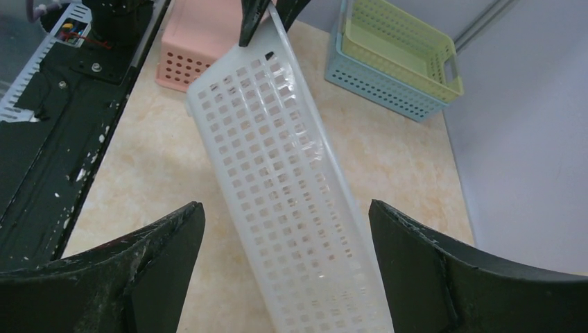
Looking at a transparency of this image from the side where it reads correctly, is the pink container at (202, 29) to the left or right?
left
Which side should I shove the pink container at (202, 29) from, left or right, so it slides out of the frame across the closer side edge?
right
